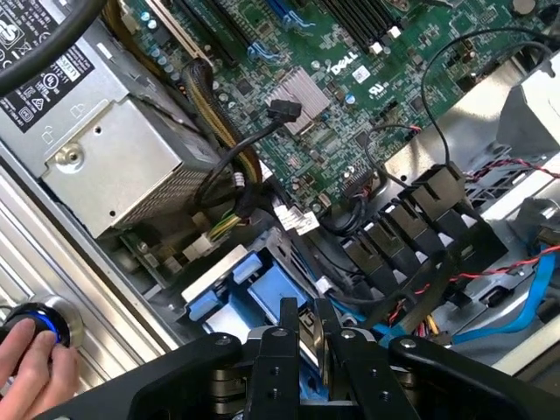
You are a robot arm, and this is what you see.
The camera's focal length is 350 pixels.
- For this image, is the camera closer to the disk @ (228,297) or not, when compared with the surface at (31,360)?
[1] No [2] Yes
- 2
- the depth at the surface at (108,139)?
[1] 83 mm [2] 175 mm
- 2
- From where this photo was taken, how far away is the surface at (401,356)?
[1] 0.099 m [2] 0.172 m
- 1
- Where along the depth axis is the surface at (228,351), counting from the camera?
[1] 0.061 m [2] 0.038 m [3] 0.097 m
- 3
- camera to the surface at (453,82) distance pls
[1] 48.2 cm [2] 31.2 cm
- 2
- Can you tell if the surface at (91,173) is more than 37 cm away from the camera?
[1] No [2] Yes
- 1
